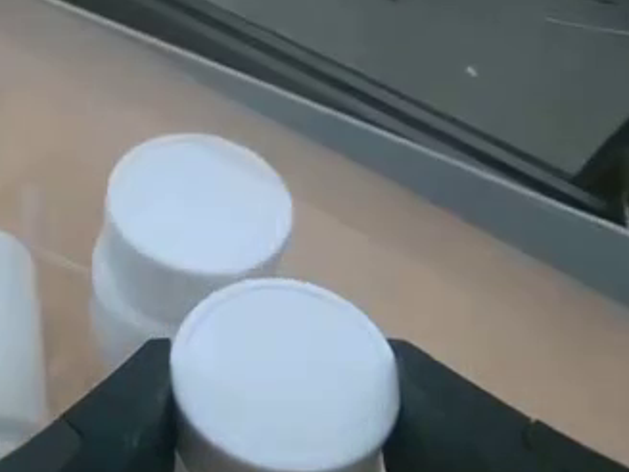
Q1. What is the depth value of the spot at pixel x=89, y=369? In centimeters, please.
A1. ~16.9 cm

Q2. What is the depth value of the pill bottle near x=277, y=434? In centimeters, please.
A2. ~8.9 cm

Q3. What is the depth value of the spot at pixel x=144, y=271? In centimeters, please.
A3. ~11.3 cm

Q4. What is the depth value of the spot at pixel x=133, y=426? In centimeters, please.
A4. ~6.9 cm

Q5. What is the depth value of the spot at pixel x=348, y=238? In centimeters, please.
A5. ~22.9 cm

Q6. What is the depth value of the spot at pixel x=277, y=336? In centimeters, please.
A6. ~10.2 cm

